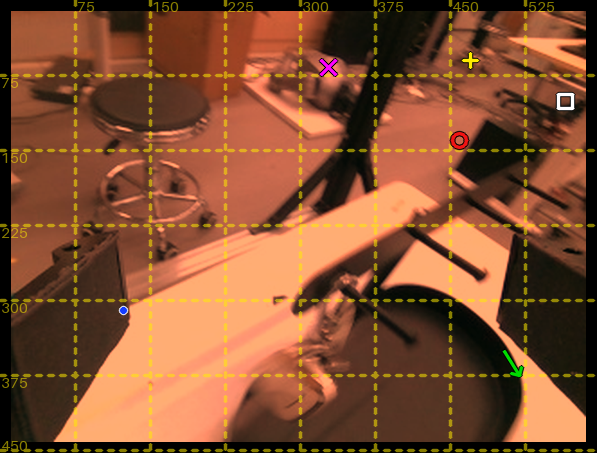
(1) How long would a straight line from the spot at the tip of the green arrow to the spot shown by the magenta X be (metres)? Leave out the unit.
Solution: 2.14
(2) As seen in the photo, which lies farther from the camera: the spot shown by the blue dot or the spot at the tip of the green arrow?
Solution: spot at the tip of the green arrow
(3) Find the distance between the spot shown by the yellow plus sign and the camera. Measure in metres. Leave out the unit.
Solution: 3.88
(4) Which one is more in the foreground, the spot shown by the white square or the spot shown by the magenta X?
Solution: spot shown by the magenta X
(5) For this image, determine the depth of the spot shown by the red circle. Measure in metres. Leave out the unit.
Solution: 2.54
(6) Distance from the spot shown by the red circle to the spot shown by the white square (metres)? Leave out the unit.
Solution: 1.54
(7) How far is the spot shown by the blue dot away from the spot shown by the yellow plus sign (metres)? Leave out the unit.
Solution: 4.46
